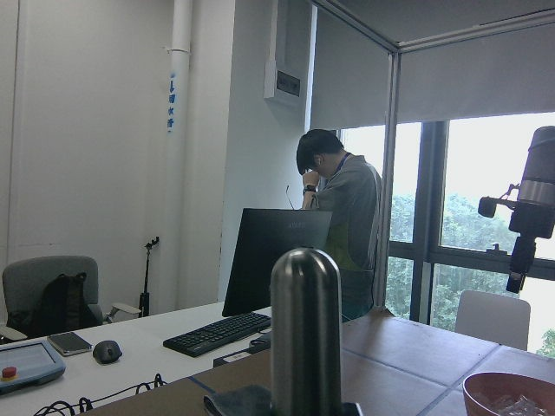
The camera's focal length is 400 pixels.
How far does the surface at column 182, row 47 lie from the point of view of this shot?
around 8.6 ft
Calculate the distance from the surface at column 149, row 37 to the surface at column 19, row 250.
around 5.4 ft
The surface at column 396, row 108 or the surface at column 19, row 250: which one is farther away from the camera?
the surface at column 19, row 250
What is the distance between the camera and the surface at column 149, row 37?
around 9.2 ft
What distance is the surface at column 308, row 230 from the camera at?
around 4.5 ft
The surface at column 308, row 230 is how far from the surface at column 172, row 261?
around 5.2 ft
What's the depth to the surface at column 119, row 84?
around 8.8 ft
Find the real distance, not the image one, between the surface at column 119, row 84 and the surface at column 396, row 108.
around 6.6 ft
